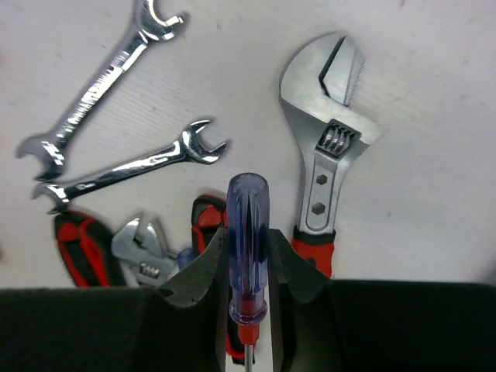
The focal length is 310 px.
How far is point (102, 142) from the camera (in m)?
0.202
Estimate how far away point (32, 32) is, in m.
0.178
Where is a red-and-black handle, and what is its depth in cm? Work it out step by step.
Location: (83, 238)
Endpoints: (62, 258), (110, 244)
Size in the image = sqrt((110 - 62)^2 + (258 - 244)^2) = 50 px
True size ≈ 3.7 cm
Depth = focal length * true size / size in the image = 310 * 3.7 / 50 = 22.9 cm
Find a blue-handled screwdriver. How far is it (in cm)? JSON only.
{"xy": [249, 209], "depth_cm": 12.8}
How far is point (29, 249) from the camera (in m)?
0.241
